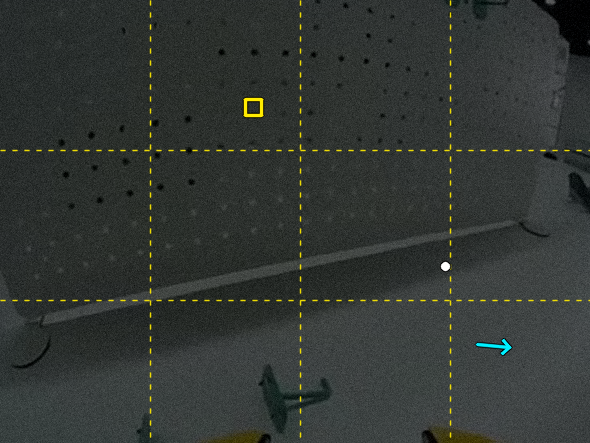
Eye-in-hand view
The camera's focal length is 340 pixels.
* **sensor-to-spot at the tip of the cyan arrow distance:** 21.8 cm
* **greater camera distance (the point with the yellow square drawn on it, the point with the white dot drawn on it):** the point with the white dot drawn on it
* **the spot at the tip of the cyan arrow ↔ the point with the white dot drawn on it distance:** 13.8 cm
